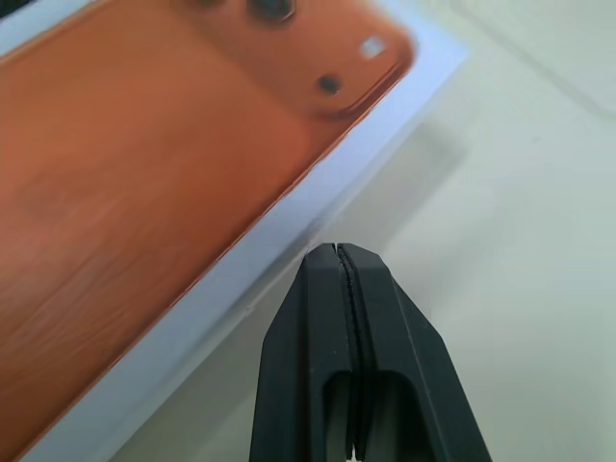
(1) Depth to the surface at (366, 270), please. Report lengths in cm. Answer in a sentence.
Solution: The camera is separated from the surface at (366, 270) by 8 cm.
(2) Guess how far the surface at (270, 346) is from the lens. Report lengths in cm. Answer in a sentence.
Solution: Seen from the camera, the surface at (270, 346) lies at a depth of 7 cm.
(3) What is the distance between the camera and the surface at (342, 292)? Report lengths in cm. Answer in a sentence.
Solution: The photo places the surface at (342, 292) at a depth of 7 cm.
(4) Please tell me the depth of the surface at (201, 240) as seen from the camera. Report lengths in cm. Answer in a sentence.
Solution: Seen from the camera, the surface at (201, 240) lies at a depth of 9 cm.
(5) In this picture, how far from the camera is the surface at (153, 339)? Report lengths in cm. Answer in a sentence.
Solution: In camera coordinates, the surface at (153, 339) has a depth of 8 cm.
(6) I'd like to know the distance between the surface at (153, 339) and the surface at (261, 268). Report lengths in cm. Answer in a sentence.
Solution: A straight line from the surface at (153, 339) to the surface at (261, 268) would be 3 cm long.
